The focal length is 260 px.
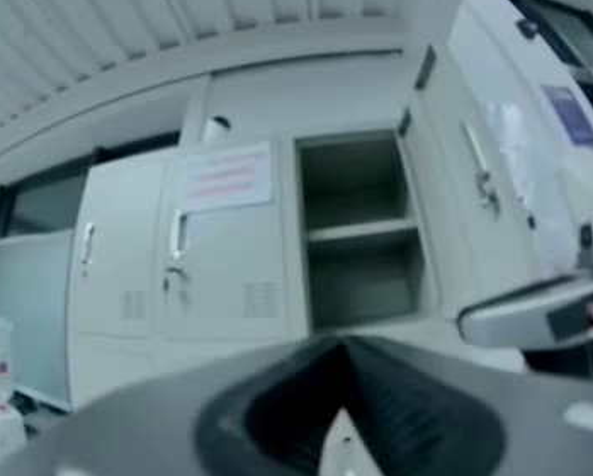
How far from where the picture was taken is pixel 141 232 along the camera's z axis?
554 millimetres

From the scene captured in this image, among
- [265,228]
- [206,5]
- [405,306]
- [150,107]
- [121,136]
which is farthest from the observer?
[121,136]

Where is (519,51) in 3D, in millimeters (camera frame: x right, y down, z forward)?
(1404, -1200, 1012)

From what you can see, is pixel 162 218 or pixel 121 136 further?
pixel 121 136

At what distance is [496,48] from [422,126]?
1559 mm

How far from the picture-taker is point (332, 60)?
1170 mm

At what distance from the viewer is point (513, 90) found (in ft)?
3.121

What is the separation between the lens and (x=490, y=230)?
0.263 meters

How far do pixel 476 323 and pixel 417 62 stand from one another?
1497 mm

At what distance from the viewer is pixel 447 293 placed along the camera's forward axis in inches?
15.61

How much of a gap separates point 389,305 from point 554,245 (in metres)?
0.519

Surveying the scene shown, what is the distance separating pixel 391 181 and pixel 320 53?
90.3 centimetres

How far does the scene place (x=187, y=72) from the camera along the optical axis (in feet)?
4.023

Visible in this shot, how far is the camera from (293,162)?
531mm

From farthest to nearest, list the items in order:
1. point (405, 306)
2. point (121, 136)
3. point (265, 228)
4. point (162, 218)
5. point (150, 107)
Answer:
point (121, 136) → point (150, 107) → point (405, 306) → point (162, 218) → point (265, 228)

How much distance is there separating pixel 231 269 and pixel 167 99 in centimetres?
132.2

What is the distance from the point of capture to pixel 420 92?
14.95 inches

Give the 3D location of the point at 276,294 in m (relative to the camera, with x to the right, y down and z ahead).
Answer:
(-0.038, 0.103, 0.468)

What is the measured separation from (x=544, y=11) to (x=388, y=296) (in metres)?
4.250

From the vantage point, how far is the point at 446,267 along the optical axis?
0.394 metres

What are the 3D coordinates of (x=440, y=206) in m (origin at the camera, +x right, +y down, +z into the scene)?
(0.244, -0.051, 0.389)

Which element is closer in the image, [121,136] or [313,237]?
[313,237]

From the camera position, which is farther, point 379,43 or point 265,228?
point 379,43
